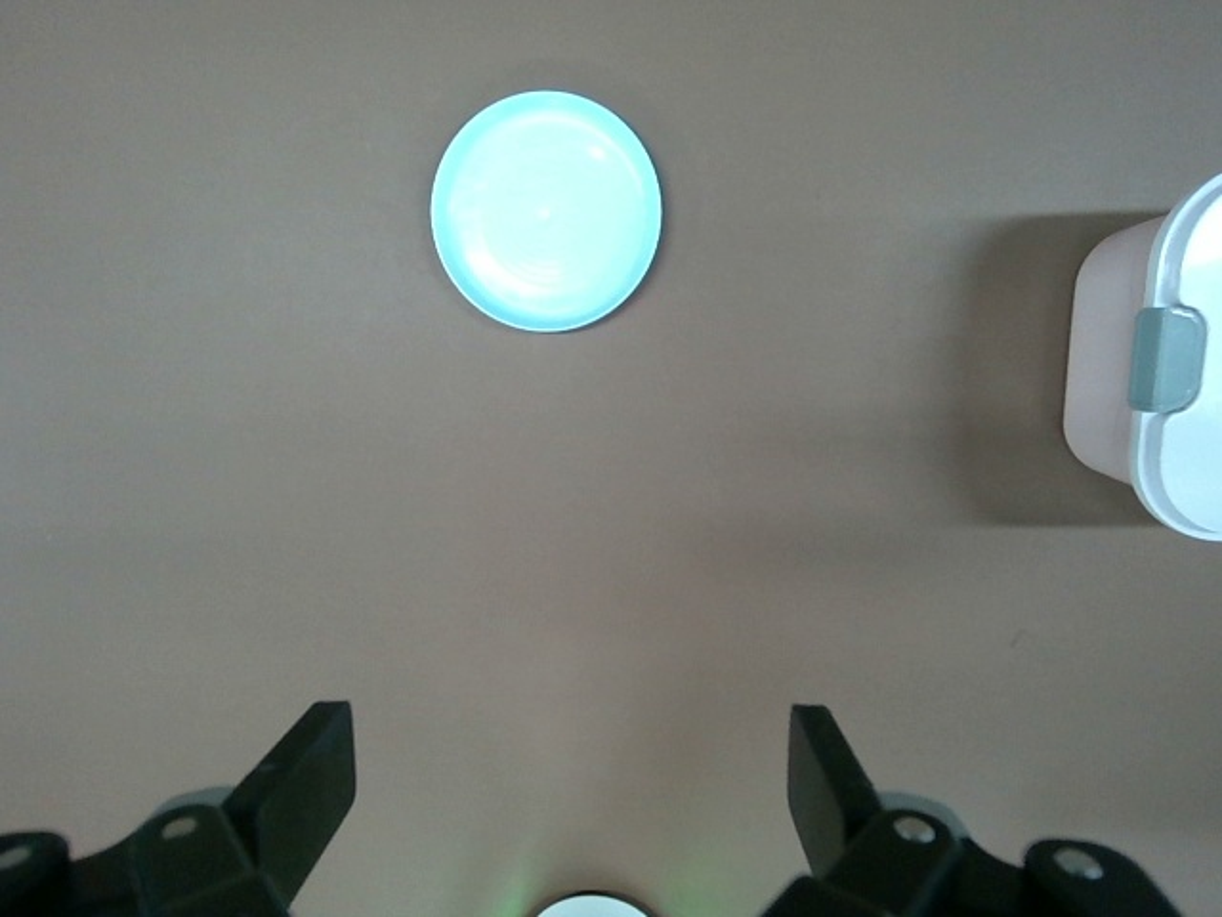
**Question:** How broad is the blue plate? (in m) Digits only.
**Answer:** 0.185

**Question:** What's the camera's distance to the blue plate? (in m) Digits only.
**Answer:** 0.599

